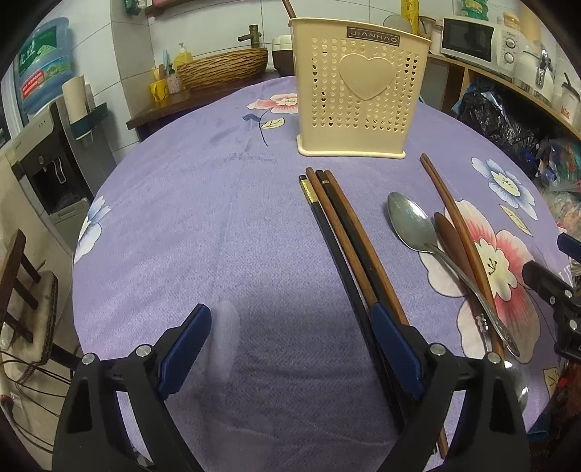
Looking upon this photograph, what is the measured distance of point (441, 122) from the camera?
1.139 feet

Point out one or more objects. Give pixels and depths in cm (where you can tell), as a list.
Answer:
- metal spoon [414, 223]: 15.1 cm
- water dispenser [40, 153]
- brown wooden spoon [454, 243]: 13.7 cm
- cream perforated utensil holder [360, 91]: 17.4 cm
- woven basin [225, 67]: 57.8 cm

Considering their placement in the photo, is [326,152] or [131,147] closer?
[326,152]

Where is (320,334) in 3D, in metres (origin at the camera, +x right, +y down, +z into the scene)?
(0.016, 0.050, 0.116)

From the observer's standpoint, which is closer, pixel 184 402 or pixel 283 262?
pixel 184 402

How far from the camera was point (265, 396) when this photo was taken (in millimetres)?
94

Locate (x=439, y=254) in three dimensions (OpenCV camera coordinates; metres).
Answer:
(0.110, 0.008, 0.140)

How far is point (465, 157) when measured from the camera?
252 mm

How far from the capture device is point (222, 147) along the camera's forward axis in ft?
0.85

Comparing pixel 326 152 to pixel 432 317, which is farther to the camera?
pixel 326 152

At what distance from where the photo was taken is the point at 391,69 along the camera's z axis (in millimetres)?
150

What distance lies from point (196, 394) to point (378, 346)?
10.4 centimetres

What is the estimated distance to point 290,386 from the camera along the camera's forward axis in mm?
98

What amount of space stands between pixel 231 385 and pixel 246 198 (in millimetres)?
147

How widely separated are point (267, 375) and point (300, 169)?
18.5 cm

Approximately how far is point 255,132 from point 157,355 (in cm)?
29.6

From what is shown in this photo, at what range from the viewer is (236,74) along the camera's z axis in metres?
0.62

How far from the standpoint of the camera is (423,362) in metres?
0.06
